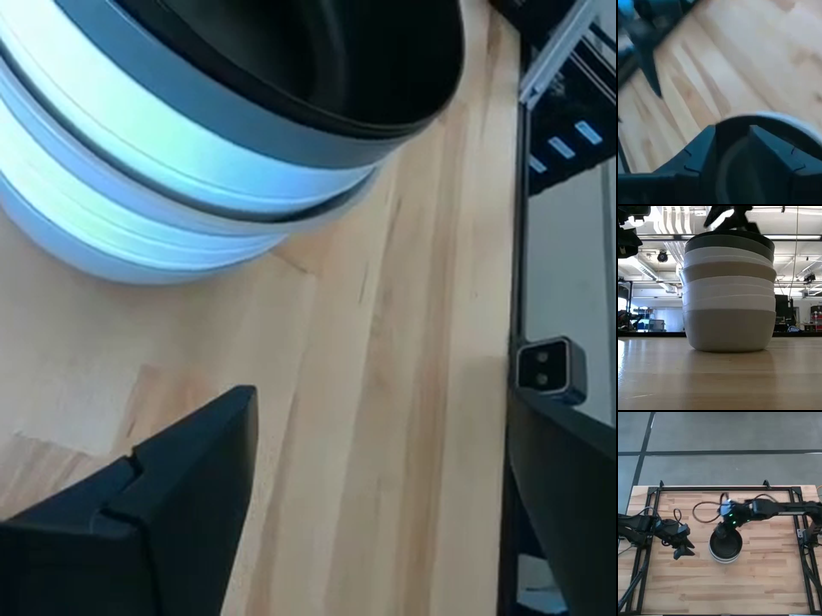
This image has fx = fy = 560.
To bring the tool in line with the black bowl near (329, 50), nudge it left.
Projected onto the approach axis, the distance from the fingertips to the black bowl near (329, 50) comes to 9.0 in.
